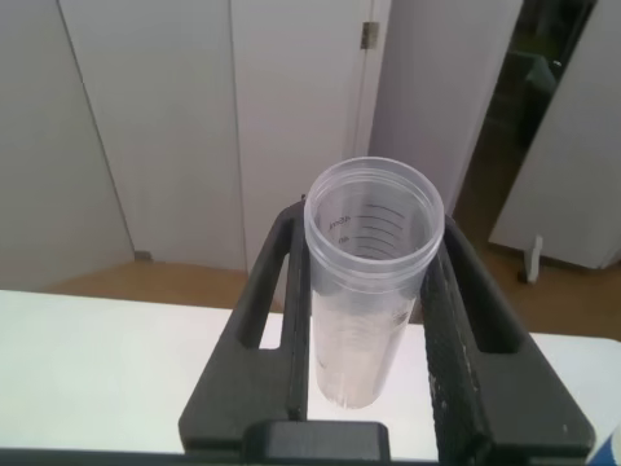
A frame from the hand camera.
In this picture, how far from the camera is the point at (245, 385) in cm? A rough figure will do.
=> Roughly 7cm.
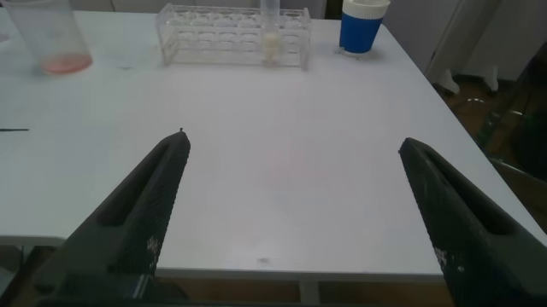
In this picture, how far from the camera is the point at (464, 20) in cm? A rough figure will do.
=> Roughly 143cm.
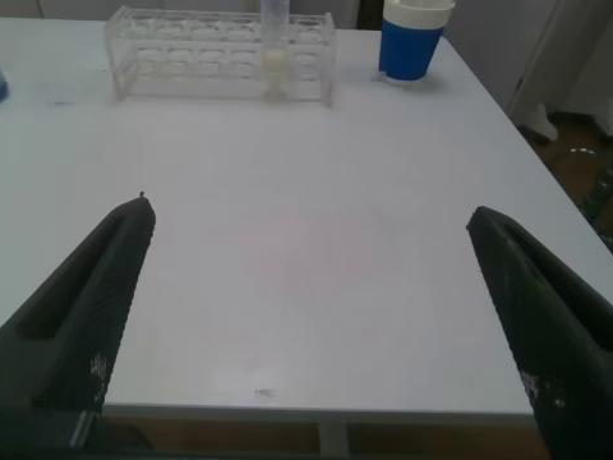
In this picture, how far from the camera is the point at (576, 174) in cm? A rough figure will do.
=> Roughly 164cm.
